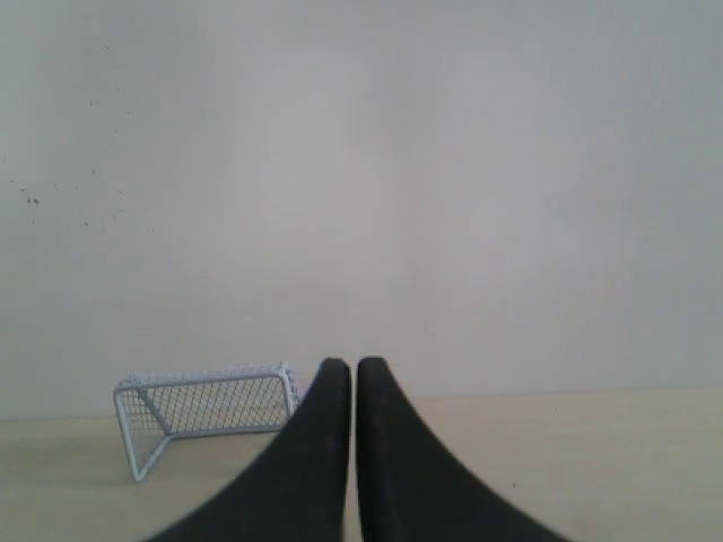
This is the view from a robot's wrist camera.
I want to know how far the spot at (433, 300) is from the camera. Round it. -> 72 centimetres
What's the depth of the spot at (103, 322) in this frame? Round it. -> 80 centimetres
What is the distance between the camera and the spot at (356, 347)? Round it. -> 75 centimetres
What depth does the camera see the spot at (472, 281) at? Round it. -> 71 centimetres
